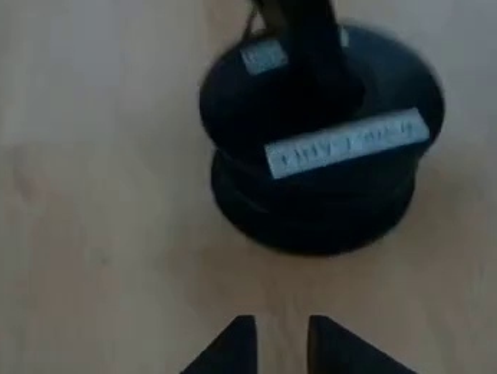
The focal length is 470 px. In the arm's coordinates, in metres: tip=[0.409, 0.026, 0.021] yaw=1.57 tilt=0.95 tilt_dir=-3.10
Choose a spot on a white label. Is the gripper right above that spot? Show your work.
White label: at (372, 135)
Where the gripper would land: (283, 365)
Offset right in the image ≈ 0.026 m
Offset up in the image ≈ 0.050 m
Image right, in the arm's axes = (cos(yaw), sin(yaw)) = (cos(1.57), sin(1.57)) = (0.001, 1.000)
Image up, in the arm's axes = (-sin(yaw), cos(yaw)) = (-1.000, 0.001)
Move = offset right × image right + offset up × image up = 0.026 × (0.001, 1.000) + 0.050 × (-1.000, 0.001) = (-0.050, 0.026) m
Goal = tip + move = (0.409, 0.026) + (-0.050, 0.026) = (0.359, 0.052) m
Distance to move = √((-0.050)² + 0.026²) = 0.056 m
Lined up (within 0.02 m)? 0.056 ≥ 0.02, so no
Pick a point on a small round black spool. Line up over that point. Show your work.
Small round black spool: at (318, 212)
Where the gripper would land: (283, 365)
Offset right in the image ≈ 0.011 m
Offset up in the image ≈ 0.037 m
Image right, in the arm's axes = (cos(yaw), sin(yaw)) = (cos(1.57), sin(1.57)) = (0.001, 1.000)
Image up, in the arm's axes = (-sin(yaw), cos(yaw)) = (-1.000, 0.001)
Move = offset right × image right + offset up × image up = 0.011 × (0.001, 1.000) + 0.037 × (-1.000, 0.001) = (-0.037, 0.011) m
Goal = tip + move = (0.409, 0.026) + (-0.037, 0.011) = (0.372, 0.037) m
Distance to move = √((-0.037)² + 0.011²) = 0.039 m
Lined up before moving (within 0.02 m)? 0.039 ≥ 0.02, so no
